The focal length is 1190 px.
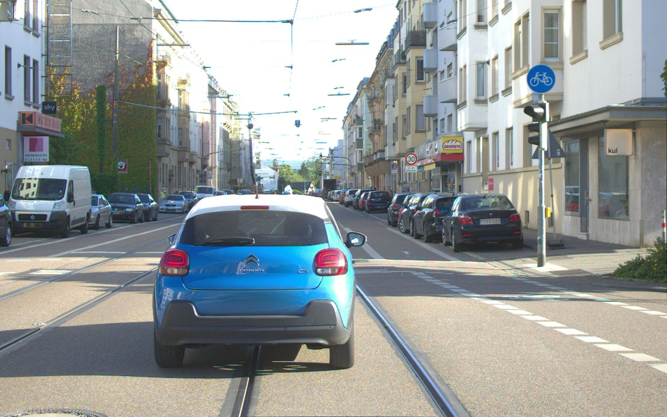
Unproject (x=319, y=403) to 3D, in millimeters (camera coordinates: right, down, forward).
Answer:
(-89, 1458, 8792)

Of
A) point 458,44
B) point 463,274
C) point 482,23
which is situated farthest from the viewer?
point 458,44

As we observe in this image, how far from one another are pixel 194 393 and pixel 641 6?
22.2 meters

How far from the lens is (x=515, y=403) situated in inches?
346

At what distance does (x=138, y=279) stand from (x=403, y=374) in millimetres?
11645

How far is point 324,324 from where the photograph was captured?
9.25m

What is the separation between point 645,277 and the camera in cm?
2043

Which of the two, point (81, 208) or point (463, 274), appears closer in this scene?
point (463, 274)

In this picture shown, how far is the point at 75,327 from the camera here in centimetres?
1370

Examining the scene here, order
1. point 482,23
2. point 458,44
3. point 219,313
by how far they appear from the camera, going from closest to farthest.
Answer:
point 219,313 < point 482,23 < point 458,44

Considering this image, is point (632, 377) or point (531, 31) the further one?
point (531, 31)

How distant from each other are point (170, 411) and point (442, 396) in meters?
2.15

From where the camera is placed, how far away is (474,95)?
53.4m

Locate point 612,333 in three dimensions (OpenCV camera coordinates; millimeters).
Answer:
(3144, 1428, 13288)

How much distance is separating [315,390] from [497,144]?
4432 centimetres

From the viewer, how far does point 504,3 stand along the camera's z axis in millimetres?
50194

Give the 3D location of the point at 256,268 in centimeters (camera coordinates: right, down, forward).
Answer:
(-58, 49, 924)

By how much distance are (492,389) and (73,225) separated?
1250 inches

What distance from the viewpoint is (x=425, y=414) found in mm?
8353

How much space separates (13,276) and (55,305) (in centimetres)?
603

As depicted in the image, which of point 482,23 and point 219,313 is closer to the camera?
point 219,313

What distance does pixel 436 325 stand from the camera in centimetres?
1376

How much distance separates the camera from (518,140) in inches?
1847
